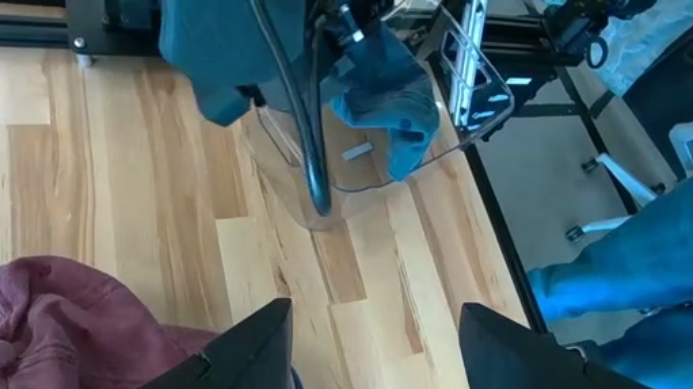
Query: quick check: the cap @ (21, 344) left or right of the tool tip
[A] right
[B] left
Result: B
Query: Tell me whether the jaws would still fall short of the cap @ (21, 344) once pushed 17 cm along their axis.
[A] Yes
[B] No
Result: B
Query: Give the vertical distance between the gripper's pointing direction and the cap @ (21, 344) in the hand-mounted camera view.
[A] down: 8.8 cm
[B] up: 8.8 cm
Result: A
